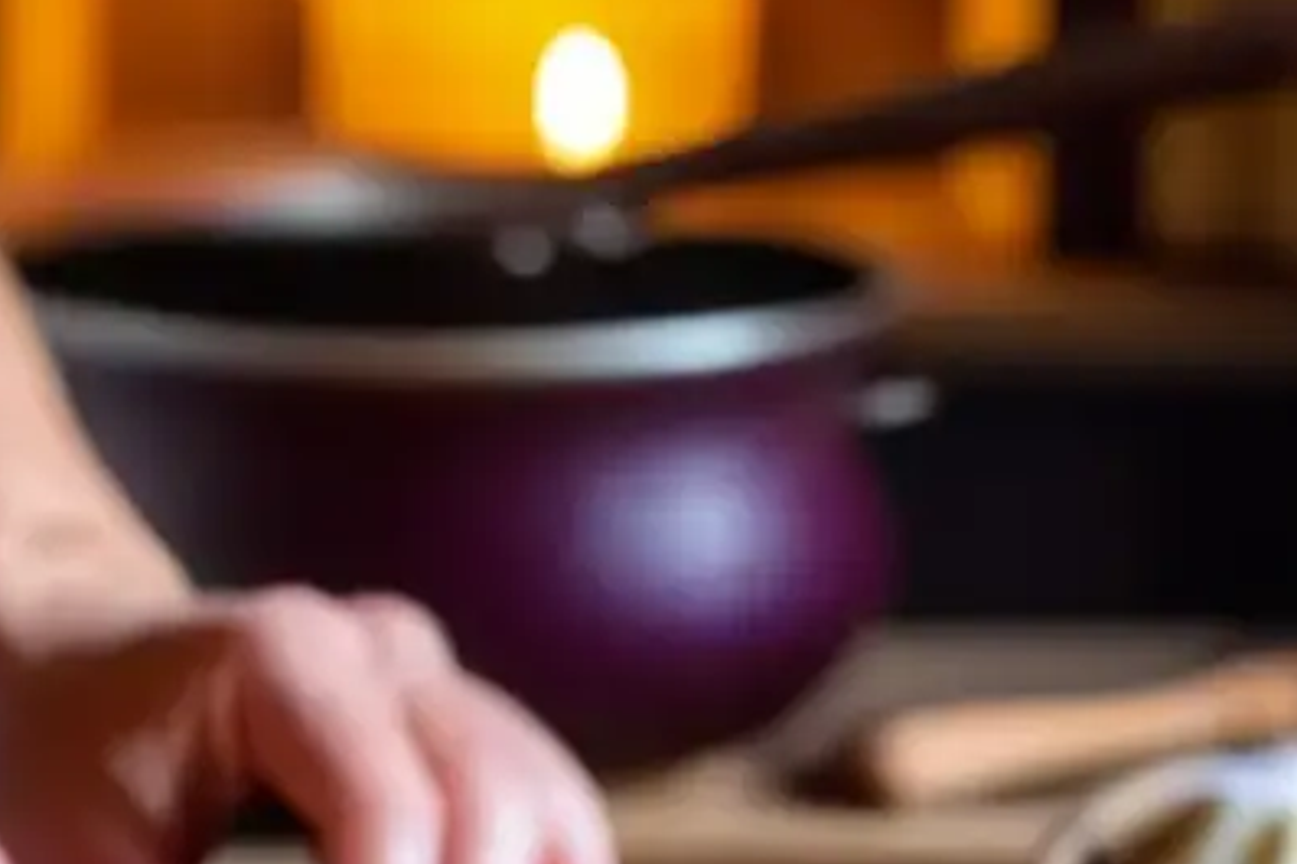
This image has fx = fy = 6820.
Of pixel (180,806) and the lit candle, the camera is farther from the lit candle.
Between pixel (989,438) and pixel (1116,849), the one that lies farther from the camera is pixel (989,438).
The camera is separated from pixel (356,47) by 2.10 m.
Pixel (1116,849) lies at a distance from the lit candle at pixel (529,37) of about 0.87 m.
